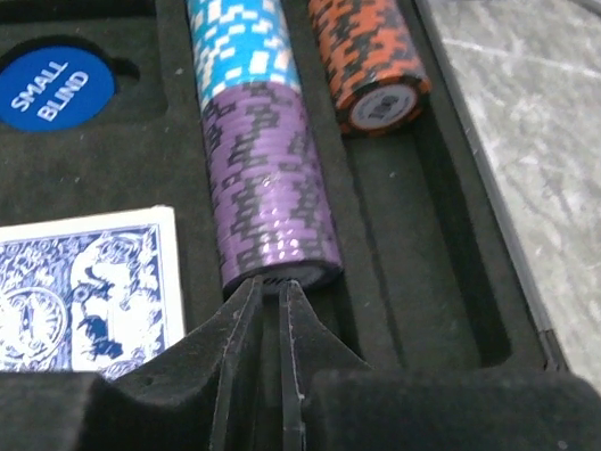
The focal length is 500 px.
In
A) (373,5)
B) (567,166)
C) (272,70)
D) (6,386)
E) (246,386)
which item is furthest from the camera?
(567,166)

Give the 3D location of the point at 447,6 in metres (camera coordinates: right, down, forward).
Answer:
(0.090, -0.134, 0.304)

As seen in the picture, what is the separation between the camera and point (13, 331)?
0.14m

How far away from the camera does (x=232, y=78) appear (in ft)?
0.57

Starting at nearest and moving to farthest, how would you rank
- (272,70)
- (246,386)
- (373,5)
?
(246,386)
(272,70)
(373,5)

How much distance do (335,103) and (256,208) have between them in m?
0.06

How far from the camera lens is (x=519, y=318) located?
16.8 centimetres

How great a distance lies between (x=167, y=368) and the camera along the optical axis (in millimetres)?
81

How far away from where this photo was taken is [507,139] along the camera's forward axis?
0.27 metres

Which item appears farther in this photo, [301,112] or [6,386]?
[301,112]

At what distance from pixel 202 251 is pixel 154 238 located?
1.6cm

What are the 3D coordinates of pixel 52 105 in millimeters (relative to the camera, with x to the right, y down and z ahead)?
(-102, -49, 199)

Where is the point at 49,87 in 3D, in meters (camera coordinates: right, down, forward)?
(-0.105, -0.058, 0.203)

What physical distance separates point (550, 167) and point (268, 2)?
169mm

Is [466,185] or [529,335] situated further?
[466,185]

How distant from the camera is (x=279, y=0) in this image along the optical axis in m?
0.20

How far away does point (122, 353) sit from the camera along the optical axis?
0.14 m

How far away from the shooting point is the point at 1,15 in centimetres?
20.4

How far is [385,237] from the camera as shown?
199 millimetres

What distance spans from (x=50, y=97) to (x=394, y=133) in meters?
0.15

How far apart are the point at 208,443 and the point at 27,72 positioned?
19.9 cm

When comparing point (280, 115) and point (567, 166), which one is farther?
point (567, 166)

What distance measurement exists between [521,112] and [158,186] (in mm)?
208
